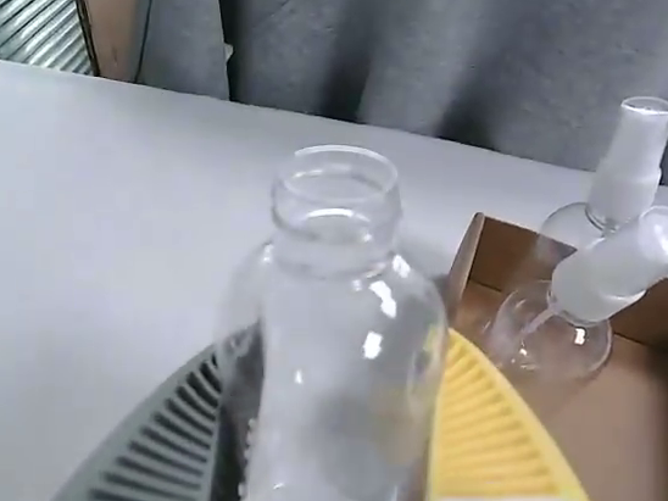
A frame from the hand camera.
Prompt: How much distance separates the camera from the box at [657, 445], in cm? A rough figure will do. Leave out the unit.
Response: 28

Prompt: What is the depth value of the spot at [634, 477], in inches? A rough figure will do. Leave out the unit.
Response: 10

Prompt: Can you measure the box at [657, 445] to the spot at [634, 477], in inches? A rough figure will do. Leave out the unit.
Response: 1

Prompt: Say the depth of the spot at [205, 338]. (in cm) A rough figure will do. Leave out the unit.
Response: 29

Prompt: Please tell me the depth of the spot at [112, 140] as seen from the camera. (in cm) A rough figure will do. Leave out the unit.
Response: 40

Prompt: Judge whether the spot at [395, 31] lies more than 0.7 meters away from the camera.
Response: no

